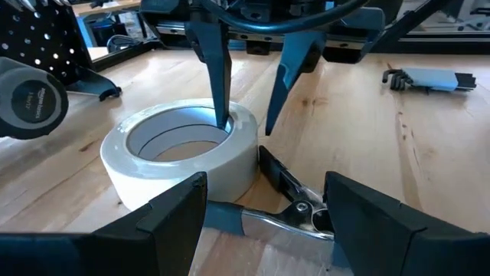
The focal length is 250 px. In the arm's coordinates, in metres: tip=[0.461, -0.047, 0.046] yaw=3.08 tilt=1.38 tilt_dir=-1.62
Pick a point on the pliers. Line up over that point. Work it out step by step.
Pliers: at (294, 211)
Spot straight below the gripper: (271, 257)
Gap right in the picture ≈ 0.014 m
Gap up in the picture ≈ 0.012 m
Picture right, in the arm's axes = (cos(yaw), sin(yaw)) = (cos(3.08), sin(3.08)) = (-0.998, 0.062)
Picture up, in the arm's axes = (-sin(yaw), cos(yaw)) = (-0.062, -0.998)
Move = gap right * picture right + gap up * picture up = 0.014 * (-0.998, 0.062) + 0.012 * (-0.062, -0.998) = (-0.015, -0.011) m
Goal = tip + move = (0.461, -0.047) + (-0.015, -0.011) = (0.446, -0.058) m
Distance to move = sqrt((-0.015)^2 + (-0.011)^2) = 0.019 m
Lined up to begin with (within 0.02 m)? 0.019 < 0.02, so yes
